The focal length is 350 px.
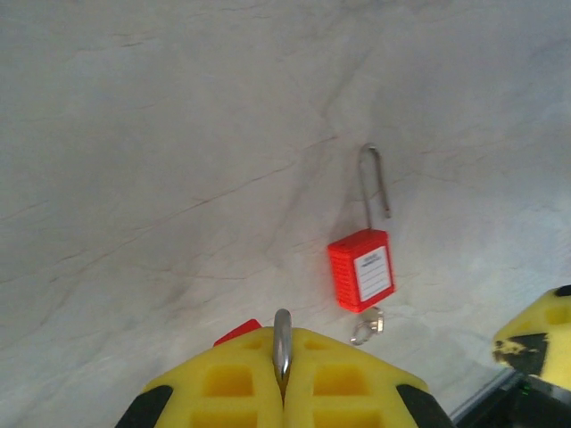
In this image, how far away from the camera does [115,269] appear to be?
0.165m

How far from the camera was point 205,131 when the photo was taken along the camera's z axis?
18.1 centimetres

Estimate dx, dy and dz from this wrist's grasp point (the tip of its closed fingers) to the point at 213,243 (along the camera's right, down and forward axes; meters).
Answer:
(-0.037, -0.020, 0.097)

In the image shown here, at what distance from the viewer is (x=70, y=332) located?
15.7cm

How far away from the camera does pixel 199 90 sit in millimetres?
177

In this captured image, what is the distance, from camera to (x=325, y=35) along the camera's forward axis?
214 millimetres

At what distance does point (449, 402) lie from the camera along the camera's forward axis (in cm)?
34.0

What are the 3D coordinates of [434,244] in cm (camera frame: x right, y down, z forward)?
(13.2, 2.5, 29.8)

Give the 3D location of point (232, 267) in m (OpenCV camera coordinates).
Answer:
(-0.027, 0.029, 0.198)

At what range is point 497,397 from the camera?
1.256ft

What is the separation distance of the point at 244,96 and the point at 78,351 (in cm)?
15.0

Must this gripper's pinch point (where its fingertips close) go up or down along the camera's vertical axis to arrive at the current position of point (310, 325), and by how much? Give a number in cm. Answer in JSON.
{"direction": "down", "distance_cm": 3.8}

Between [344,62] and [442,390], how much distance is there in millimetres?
307

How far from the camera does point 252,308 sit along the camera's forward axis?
8.16 inches

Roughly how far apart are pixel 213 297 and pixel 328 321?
0.294 ft

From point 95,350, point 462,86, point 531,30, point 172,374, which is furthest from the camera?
point 531,30

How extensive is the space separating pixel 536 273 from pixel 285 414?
475 millimetres

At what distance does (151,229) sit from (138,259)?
0.015 m

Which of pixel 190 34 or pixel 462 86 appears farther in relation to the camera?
pixel 462 86

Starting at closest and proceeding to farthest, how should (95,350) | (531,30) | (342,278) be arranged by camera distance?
(95,350) → (342,278) → (531,30)

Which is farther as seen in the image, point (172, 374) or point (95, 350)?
point (95, 350)

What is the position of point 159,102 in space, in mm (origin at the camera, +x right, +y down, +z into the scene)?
(-58, -54, 167)

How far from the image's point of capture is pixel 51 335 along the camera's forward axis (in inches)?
6.05

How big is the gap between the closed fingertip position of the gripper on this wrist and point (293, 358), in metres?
0.021

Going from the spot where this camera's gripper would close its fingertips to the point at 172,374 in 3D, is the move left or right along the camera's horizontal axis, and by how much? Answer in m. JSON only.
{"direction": "left", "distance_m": 0.022}

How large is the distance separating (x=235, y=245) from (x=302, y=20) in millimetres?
137
